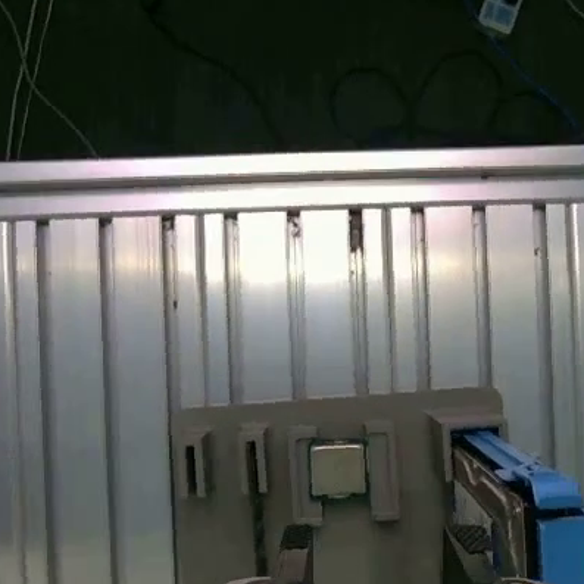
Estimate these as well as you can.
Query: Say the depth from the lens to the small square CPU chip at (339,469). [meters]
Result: Roughly 0.352 meters from the viewpoint.
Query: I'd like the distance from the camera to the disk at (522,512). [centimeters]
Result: About 22.0 centimeters from the camera.
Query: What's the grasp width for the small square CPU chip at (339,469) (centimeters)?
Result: Looks like 3.3 centimeters.
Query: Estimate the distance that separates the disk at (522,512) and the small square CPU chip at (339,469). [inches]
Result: About 5.9 inches, straight-line.
